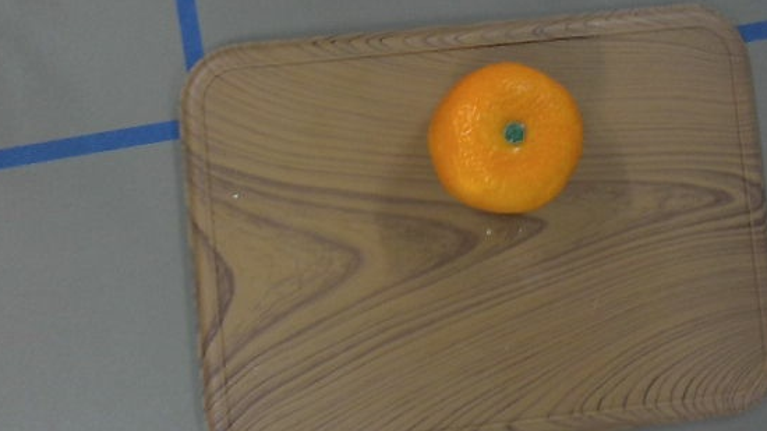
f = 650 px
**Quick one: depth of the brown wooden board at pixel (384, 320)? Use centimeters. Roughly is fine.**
33

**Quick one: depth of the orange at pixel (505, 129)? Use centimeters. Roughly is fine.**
29

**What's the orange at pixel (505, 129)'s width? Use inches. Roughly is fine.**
3

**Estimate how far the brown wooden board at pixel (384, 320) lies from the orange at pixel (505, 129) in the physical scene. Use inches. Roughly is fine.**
5

